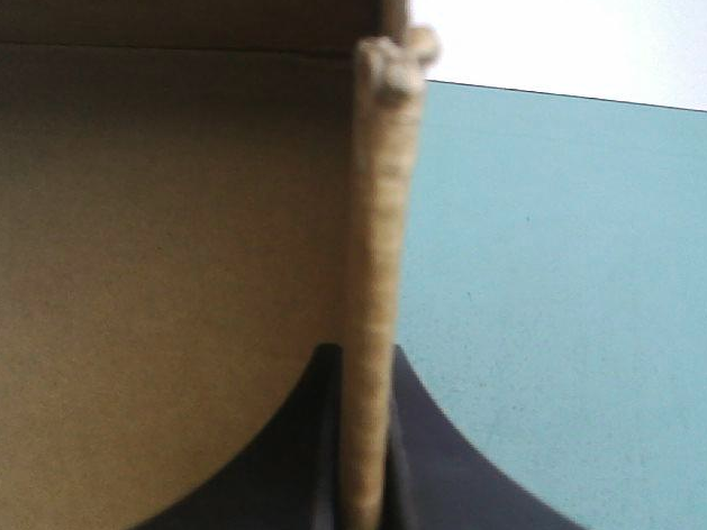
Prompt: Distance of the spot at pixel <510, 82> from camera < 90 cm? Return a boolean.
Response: True

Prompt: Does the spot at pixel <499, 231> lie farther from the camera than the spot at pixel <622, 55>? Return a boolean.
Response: False

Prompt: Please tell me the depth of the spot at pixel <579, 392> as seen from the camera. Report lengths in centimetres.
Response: 40.5 cm

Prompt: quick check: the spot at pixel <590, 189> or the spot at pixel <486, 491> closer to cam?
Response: The spot at pixel <486, 491>

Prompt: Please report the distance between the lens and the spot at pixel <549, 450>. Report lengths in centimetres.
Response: 38.9 cm

